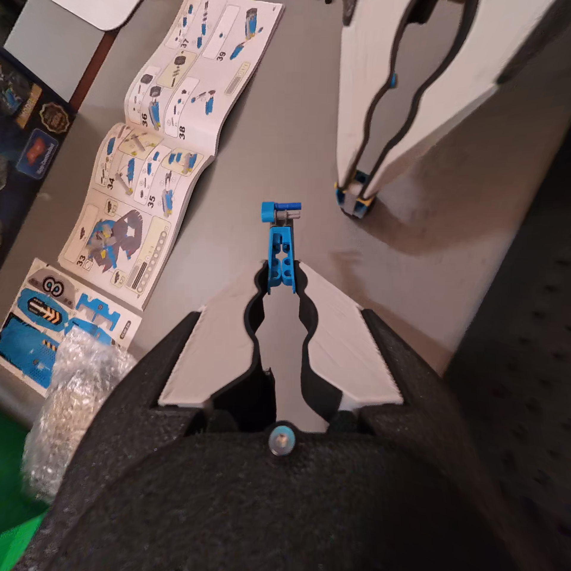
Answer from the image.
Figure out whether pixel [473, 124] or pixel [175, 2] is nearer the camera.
pixel [473, 124]
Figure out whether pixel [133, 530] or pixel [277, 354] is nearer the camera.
pixel [133, 530]
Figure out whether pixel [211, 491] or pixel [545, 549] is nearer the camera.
pixel [211, 491]
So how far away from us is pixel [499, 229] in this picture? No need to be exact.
21 centimetres
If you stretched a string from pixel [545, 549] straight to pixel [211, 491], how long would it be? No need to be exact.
27 centimetres
